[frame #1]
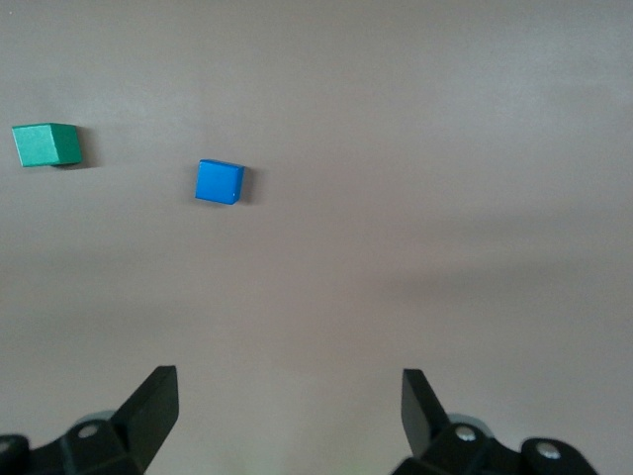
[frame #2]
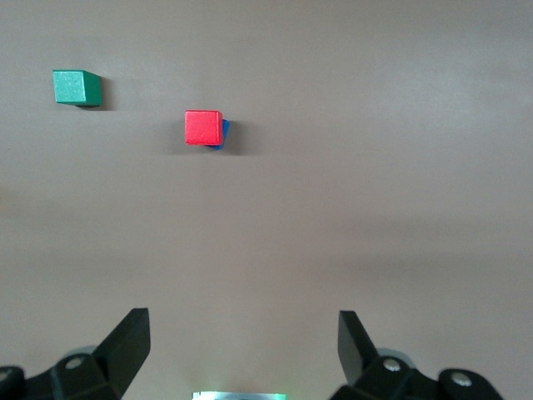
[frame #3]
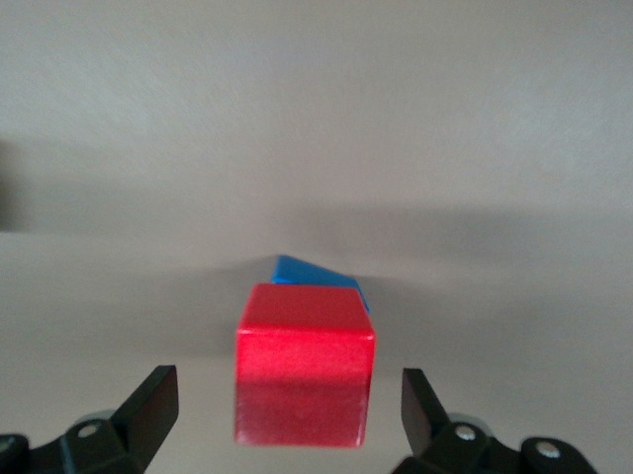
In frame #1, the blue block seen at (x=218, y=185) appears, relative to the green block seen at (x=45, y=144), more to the right.
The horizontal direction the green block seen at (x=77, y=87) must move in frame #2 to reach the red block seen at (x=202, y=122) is right.
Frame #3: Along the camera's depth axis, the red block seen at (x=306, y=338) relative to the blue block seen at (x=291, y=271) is closer.
